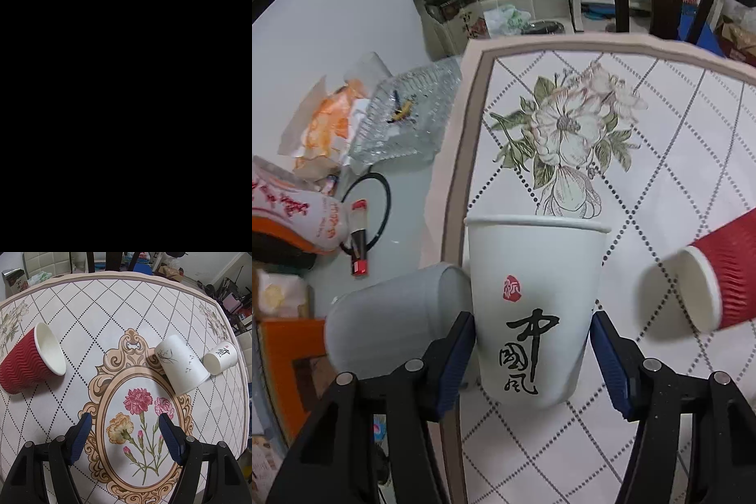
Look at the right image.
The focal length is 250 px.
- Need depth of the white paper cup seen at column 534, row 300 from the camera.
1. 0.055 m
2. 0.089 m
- 2. 0.089 m
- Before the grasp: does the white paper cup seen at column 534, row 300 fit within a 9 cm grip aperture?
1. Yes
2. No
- 1. Yes
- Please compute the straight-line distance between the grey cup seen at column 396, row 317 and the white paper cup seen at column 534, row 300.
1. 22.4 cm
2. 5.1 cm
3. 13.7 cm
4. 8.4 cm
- 4. 8.4 cm
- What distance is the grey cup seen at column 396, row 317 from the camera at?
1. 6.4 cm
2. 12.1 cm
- 2. 12.1 cm
